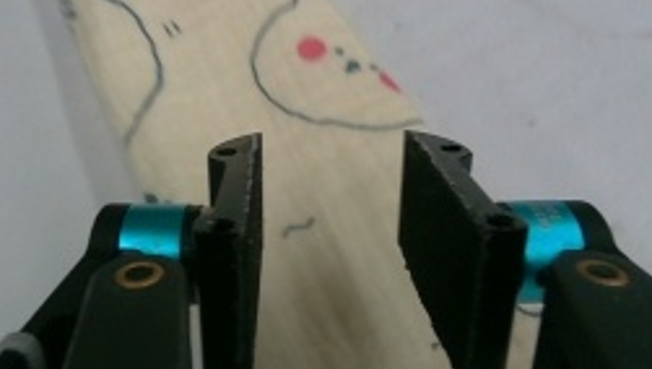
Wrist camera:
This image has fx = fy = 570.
Comparing pixel 320,287 and pixel 170,141, the more distant object is pixel 170,141.
The distance separating pixel 572,349 and pixel 190,3 is roughly 144 millimetres.
Measured from the camera, pixel 190,3 is 167 millimetres away.
The actual distance between pixel 351,55 and pixel 320,287 is close to 71 millimetres.
The Euclidean distance from pixel 640,240 to pixel 170,141 measures 118 millimetres.
